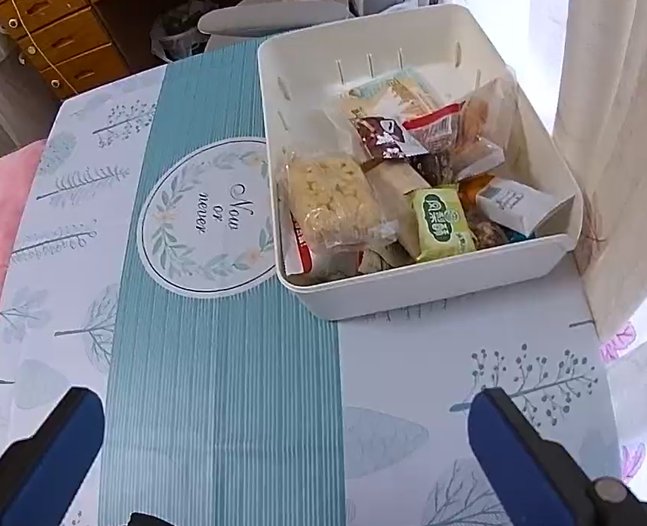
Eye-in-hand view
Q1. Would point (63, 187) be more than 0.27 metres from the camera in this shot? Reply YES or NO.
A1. YES

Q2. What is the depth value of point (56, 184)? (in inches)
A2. 22.6

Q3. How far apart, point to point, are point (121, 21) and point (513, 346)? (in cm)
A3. 153.3

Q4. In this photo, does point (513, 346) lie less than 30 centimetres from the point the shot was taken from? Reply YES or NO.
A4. NO

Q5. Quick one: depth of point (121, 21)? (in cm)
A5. 129.6

